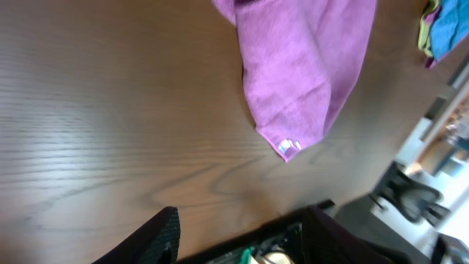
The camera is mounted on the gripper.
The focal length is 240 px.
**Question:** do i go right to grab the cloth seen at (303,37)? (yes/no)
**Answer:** Yes

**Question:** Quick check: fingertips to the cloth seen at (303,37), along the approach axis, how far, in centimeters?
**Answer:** 17.1 centimeters

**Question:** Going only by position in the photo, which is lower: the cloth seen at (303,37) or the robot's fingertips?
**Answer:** The robot's fingertips

